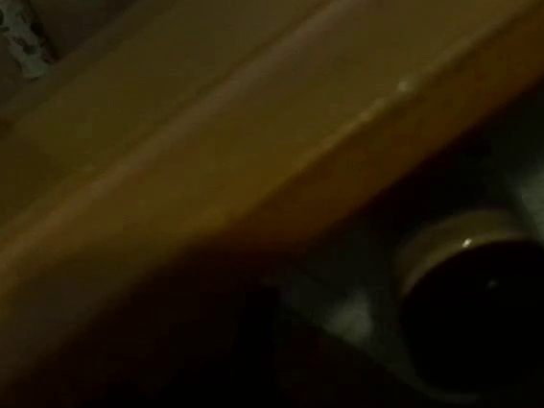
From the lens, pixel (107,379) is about 0.096 meters away.
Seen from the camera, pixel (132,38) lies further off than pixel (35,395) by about 0.059 meters.
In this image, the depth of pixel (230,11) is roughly 0.128 meters.
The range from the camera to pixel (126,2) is 0.777 meters.
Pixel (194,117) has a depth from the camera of 0.106 meters.
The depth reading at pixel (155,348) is 0.095 meters.
